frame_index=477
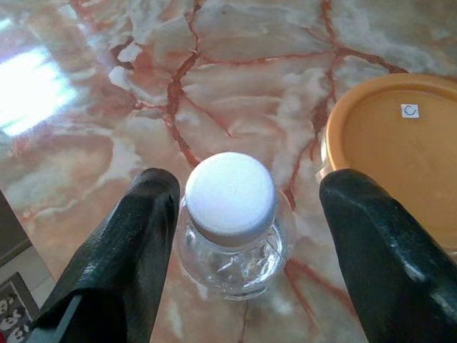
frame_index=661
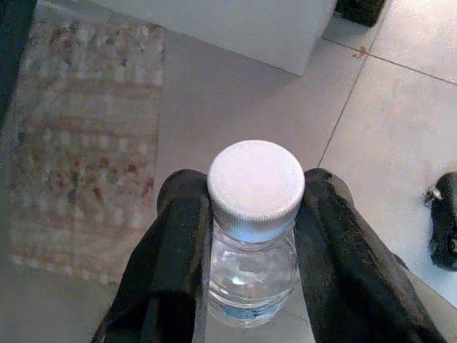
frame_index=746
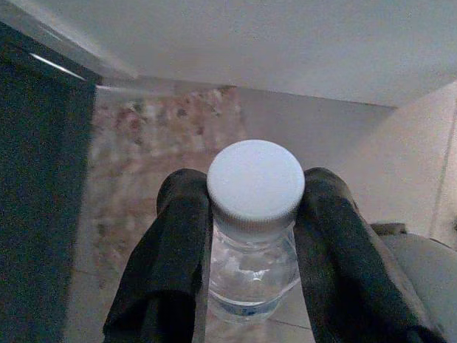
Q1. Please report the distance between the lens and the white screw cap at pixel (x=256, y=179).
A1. about 84 millimetres

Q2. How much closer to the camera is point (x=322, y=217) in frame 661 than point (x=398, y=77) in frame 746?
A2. 379 millimetres

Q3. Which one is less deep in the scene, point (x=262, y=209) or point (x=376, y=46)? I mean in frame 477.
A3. point (x=262, y=209)

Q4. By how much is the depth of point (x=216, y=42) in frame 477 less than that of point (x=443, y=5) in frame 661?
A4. 282 millimetres

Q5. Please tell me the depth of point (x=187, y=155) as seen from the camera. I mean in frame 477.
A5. about 261 millimetres

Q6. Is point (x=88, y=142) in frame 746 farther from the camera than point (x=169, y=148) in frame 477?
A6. yes

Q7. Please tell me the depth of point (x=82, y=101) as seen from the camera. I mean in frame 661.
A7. about 763 millimetres

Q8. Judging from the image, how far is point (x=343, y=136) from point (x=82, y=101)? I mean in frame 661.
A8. about 639 millimetres

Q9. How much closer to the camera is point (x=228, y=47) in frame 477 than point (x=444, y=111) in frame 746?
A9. 278 millimetres

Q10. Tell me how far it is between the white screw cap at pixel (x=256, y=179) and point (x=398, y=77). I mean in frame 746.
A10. about 469 millimetres

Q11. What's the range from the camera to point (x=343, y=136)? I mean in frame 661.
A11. about 645 millimetres

